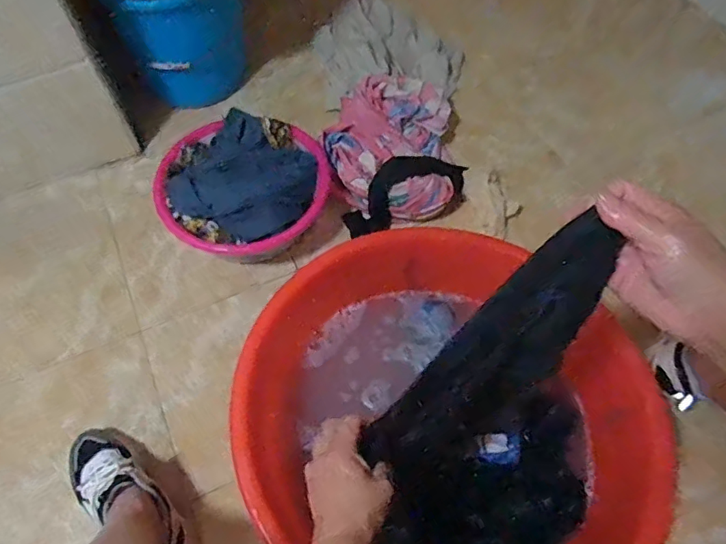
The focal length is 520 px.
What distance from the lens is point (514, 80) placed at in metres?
1.25

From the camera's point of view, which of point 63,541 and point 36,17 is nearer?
point 63,541

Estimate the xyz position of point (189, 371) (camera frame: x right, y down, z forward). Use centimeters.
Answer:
(-28.3, 16.2, 82.8)

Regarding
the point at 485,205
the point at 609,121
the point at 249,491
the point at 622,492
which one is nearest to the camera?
the point at 249,491

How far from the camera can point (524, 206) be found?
1075 millimetres

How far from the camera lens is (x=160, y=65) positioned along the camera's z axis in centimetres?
106.9

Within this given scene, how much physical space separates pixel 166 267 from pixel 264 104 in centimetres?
49.6

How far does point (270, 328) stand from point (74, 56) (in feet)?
2.01

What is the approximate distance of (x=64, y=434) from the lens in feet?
2.51

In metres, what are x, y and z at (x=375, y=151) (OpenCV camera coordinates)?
(0.022, -0.226, 0.984)

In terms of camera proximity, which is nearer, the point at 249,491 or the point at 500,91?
the point at 249,491

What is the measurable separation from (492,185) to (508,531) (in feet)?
1.93

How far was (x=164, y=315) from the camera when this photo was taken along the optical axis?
87.3 centimetres

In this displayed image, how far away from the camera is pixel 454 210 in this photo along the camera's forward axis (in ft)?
3.28

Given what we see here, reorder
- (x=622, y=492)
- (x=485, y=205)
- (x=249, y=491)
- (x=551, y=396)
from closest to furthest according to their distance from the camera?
(x=249, y=491) → (x=622, y=492) → (x=551, y=396) → (x=485, y=205)

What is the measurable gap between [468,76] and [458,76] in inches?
1.85

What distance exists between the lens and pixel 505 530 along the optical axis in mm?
705

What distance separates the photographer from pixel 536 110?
3.975 feet

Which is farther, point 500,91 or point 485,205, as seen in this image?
point 500,91

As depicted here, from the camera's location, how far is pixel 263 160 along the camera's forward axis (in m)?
0.94

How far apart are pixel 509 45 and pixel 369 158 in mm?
553

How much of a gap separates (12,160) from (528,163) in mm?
1031

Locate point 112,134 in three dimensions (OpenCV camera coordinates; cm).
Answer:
(-50.0, -27.5, 99.8)
